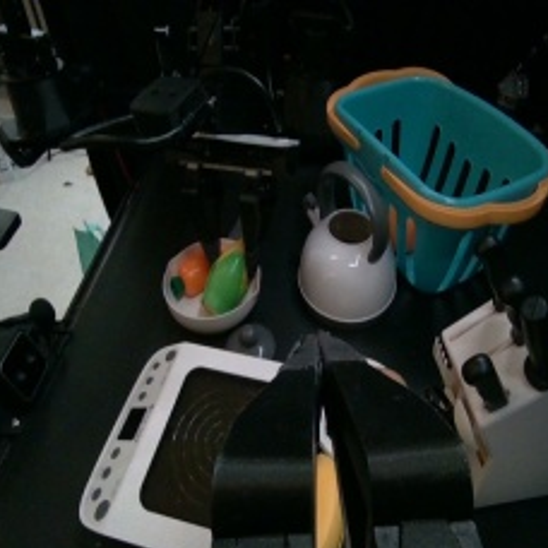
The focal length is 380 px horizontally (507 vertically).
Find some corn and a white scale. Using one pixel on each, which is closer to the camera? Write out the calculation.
Corn: at (229, 284), depth: about 41.7 cm
White scale: at (200, 433), depth: about 32.5 cm
Depths: 32.5 < 41.7
Answer: white scale
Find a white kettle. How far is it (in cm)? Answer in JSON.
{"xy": [349, 260], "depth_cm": 40.9}
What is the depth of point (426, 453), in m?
0.07
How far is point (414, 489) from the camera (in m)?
0.07
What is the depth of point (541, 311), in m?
0.21
